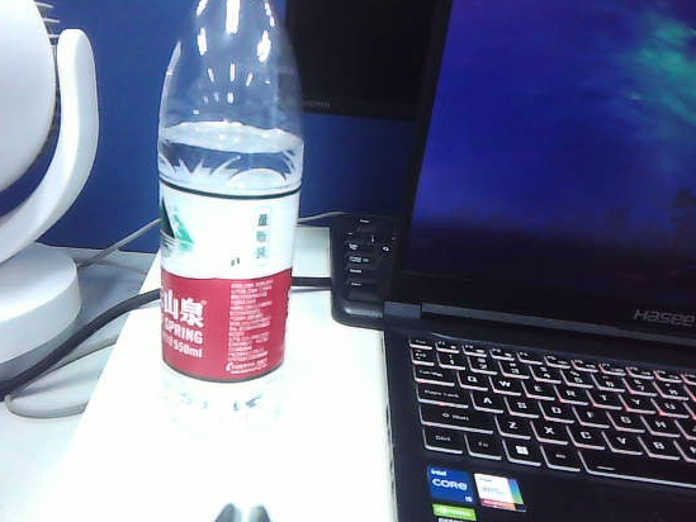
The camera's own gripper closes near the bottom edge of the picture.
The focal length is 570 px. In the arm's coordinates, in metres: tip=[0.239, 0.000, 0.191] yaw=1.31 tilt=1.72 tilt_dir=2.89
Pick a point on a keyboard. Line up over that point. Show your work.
Keyboard: at (525, 408)
Going straight down, the gripper lands: below the image
Gap right in the image ≈ 0.133 m
Gap up in the image ≈ 0.191 m
Image right, in the arm's axes = (cos(yaw), sin(yaw)) = (cos(1.31), sin(1.31)) = (0.258, 0.966)
Image up, in the arm's axes = (-sin(yaw), cos(yaw)) = (-0.966, 0.258)
Move = gap right × image right + gap up × image up = 0.133 × (0.258, 0.966) + 0.191 × (-0.966, 0.258) = (-0.150, 0.178) m
Goal = tip + move = (0.239, 0.000) + (-0.150, 0.178) = (0.089, 0.178) m
Length of the move = √((-0.150)² + 0.178²) = 0.233 m
Lined up before moving (within 0.02 m)? 0.233 ≥ 0.02, so no
